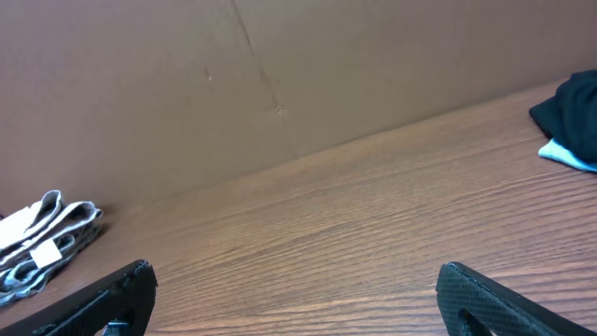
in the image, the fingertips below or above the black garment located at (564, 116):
below
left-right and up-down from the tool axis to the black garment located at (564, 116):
33.5 centimetres to the right, then 2.7 centimetres down
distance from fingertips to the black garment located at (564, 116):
44.9 centimetres
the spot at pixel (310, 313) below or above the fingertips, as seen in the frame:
below
